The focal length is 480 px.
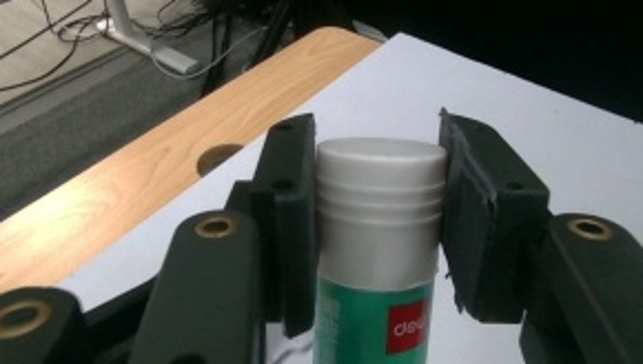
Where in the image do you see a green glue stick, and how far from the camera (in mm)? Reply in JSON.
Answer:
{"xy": [373, 360], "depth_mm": 102}

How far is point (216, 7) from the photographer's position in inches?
68.95

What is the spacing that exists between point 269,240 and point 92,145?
55.50 inches

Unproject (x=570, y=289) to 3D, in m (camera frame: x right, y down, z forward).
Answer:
(0.036, 0.015, 0.067)

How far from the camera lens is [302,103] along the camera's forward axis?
46.7cm

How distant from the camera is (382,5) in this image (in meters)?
1.344

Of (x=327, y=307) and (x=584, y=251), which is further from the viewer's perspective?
(x=327, y=307)

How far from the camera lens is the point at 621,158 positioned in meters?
0.383

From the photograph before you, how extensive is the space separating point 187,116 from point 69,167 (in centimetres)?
99.0

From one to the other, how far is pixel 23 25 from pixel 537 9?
5.692ft

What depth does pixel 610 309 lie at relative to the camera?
6.0 cm

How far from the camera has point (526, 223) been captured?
0.262 feet

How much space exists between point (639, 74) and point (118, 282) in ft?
3.561

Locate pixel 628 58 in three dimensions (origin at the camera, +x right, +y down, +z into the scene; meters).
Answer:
(0.644, -0.258, 0.984)

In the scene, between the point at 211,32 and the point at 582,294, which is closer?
the point at 582,294

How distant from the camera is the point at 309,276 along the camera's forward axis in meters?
0.085

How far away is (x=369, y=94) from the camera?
44.2 cm

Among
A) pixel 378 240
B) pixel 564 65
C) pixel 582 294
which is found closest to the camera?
pixel 582 294
